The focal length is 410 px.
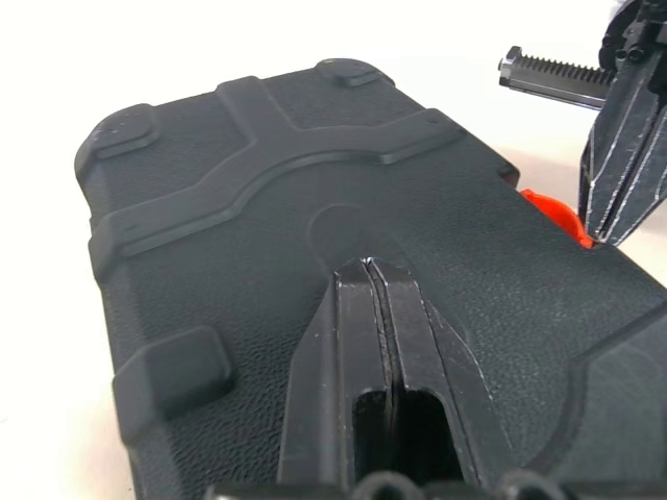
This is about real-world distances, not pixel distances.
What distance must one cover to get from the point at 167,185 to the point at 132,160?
21 millimetres

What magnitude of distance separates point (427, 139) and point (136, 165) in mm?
98

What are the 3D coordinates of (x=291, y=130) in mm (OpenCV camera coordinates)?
(-15, -43, 146)

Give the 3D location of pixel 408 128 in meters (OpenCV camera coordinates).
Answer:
(0.027, -0.044, 0.145)

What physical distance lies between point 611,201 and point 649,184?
0.034 ft

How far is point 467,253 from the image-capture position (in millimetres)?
111

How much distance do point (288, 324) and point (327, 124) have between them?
8.3 centimetres

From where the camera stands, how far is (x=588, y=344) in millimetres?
94

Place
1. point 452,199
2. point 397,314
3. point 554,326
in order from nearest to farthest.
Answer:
point 397,314 → point 554,326 → point 452,199

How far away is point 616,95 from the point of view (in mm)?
128

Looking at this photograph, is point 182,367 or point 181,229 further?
point 181,229

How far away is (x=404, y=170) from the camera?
13.2 centimetres

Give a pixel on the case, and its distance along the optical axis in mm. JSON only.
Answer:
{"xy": [210, 207], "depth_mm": 119}

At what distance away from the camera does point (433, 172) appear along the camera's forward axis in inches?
5.18

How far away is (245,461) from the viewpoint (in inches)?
3.12

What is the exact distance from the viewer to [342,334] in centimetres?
6.5

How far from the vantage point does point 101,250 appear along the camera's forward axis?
11.0 centimetres

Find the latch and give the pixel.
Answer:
(552, 214)

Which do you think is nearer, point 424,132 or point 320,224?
point 320,224
